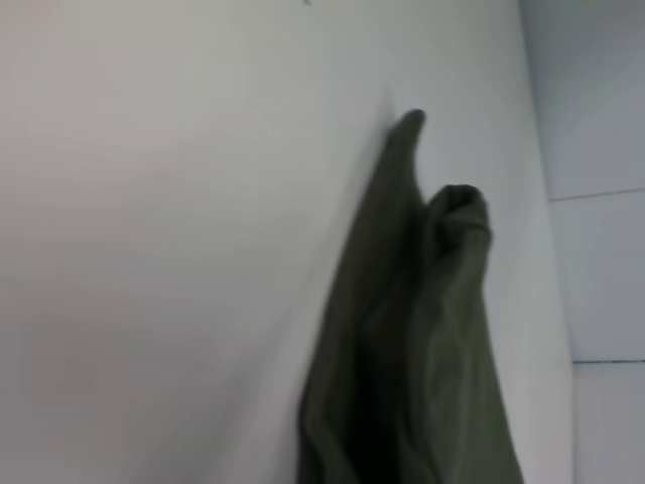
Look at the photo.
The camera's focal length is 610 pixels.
In the real scene, point (x=480, y=174) and point (x=34, y=393) are separated by 43 cm, point to point.
In the comparison between point (x=569, y=167) and point (x=325, y=125), the closer to the camera is point (x=325, y=125).
The depth at point (x=34, y=393) is 10 cm.
The real-world distance between point (x=569, y=167) and point (x=538, y=182) is approximately 10 cm.
Measured from the camera, the closer of point (x=480, y=174) and point (x=538, y=182) is point (x=480, y=174).
